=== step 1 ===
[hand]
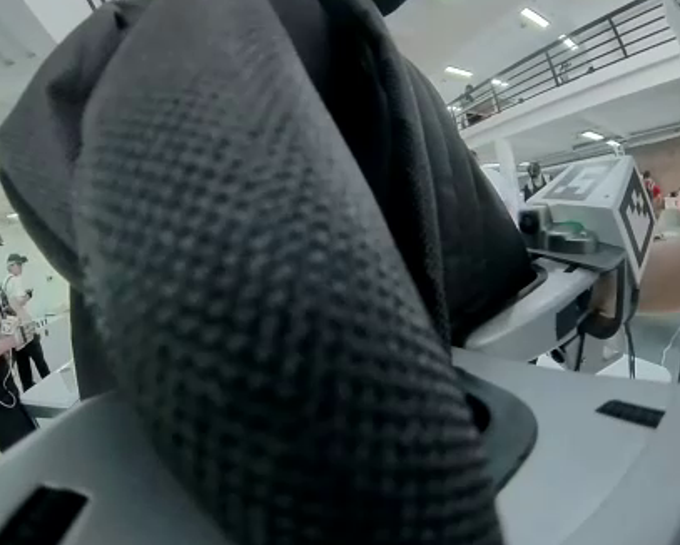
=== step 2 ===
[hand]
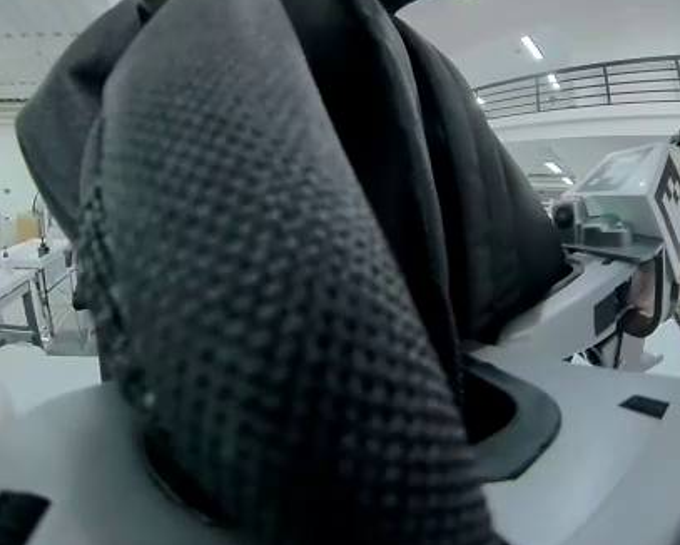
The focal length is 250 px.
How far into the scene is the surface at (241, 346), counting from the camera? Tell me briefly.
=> It's 0.07m away.
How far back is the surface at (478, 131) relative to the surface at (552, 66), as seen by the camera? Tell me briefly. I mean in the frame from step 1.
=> 1.53m.
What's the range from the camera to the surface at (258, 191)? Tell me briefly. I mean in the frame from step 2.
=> The surface at (258, 191) sits about 0.08m away.
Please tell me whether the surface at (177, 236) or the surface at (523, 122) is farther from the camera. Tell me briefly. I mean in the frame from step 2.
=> I think the surface at (523, 122).
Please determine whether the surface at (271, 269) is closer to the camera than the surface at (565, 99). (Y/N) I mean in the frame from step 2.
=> Y
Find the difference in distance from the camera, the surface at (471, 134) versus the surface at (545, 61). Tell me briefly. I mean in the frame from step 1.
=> The surface at (471, 134) is farther by 1.62m.
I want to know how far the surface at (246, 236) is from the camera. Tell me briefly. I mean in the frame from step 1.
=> Depth: 0.05m.
